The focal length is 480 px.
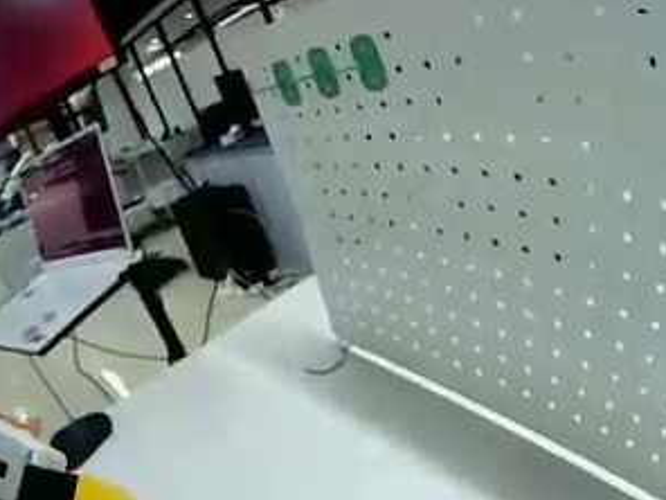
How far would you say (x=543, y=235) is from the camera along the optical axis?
0.992 ft

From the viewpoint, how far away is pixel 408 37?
30.6 centimetres

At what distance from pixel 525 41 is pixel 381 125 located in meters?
0.146

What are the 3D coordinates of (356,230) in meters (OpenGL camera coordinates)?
(0.023, 0.019, -0.457)

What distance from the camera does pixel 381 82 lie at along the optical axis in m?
0.346

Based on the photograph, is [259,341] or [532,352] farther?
[259,341]

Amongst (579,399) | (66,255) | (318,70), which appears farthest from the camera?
(66,255)

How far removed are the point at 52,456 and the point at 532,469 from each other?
36.5 centimetres

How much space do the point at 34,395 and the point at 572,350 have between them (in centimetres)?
285.8

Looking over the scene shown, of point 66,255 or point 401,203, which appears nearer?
point 401,203

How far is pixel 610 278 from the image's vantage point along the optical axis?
27.0 cm

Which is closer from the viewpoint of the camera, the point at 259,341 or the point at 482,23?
the point at 482,23

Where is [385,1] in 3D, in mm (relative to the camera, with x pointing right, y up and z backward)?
(46, 175, -301)

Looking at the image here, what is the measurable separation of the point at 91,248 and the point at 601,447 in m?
0.842

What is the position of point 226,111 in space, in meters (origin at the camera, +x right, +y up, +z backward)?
(-0.618, 0.892, -2.871)

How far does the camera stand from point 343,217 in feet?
1.512

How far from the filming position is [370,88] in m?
0.358

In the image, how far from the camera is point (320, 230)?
0.502 metres

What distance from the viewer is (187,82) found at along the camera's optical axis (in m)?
5.172

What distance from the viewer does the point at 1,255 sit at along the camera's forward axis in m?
3.367

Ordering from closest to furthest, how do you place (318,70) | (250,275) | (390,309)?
(318,70), (390,309), (250,275)

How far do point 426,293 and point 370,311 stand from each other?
0.313 feet

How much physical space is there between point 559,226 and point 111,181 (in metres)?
0.676
